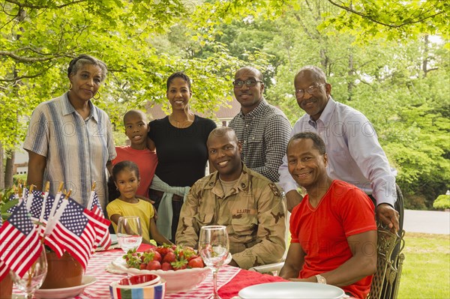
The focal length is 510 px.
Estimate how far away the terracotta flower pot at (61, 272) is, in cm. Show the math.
Edge pixels: (46, 251), (81, 284)
Real span: about 18.0 cm
Span in pixels = sqrt((81 - 46)^2 + (284 - 251)^2) = 48 px
Depth = focal length * real span / span in pixels = 510 * 18.0 / 48 = 191.2 cm
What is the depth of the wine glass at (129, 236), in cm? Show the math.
Edge pixels: (126, 216), (126, 253)
Real span: about 17.0 cm
Span in pixels = 253 - 216 = 37 px
Depth = focal length * real span / span in pixels = 510 * 17.0 / 37 = 234.3 cm
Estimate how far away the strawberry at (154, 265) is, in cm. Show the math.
Edge pixels: (146, 265), (161, 265)
Real span: about 5.7 cm
Span in pixels = 161 - 146 = 15 px
Depth = focal length * real span / span in pixels = 510 * 5.7 / 15 = 193.8 cm
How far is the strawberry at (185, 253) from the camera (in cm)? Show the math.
Edge pixels: (177, 252), (196, 254)
Real span: about 8.0 cm
Span in pixels = sqrt((196 - 177)^2 + (254 - 252)^2) = 19 px
Depth = focal length * real span / span in pixels = 510 * 8.0 / 19 = 214.7 cm
